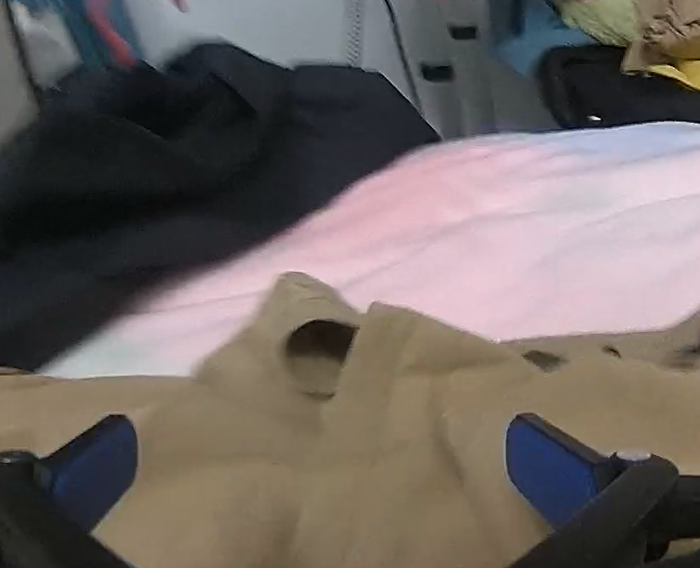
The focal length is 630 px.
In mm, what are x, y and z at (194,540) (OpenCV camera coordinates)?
(-63, 105, 238)

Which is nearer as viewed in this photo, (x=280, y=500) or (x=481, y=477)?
(x=481, y=477)

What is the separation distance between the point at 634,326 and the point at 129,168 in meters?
0.28

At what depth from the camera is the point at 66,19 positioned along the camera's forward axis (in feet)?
4.76

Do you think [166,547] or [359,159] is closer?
[166,547]

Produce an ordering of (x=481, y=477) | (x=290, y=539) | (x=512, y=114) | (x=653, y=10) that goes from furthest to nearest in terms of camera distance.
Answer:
(x=512, y=114), (x=653, y=10), (x=290, y=539), (x=481, y=477)

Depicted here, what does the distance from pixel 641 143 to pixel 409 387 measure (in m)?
0.29

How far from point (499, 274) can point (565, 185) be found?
0.09m

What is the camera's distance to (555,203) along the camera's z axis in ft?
1.23

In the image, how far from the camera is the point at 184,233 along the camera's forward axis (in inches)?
14.69

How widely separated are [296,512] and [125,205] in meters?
0.21

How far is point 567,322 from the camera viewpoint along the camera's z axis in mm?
301

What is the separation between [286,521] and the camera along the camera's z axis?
238 mm

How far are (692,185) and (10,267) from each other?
1.427 feet

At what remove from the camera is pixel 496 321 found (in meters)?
0.32

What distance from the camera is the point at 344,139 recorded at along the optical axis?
42.4cm

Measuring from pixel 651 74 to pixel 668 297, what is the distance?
0.72 m

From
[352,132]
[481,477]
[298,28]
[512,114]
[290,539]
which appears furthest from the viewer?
[298,28]

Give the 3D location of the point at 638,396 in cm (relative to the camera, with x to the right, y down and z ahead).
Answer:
(9.7, 3.8, 19.4)

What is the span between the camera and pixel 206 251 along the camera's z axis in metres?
0.38

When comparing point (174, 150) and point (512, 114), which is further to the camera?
point (512, 114)

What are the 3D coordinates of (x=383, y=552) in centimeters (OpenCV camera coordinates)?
(1.2, 9.0, 20.0)

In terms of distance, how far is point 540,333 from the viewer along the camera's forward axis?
301 millimetres
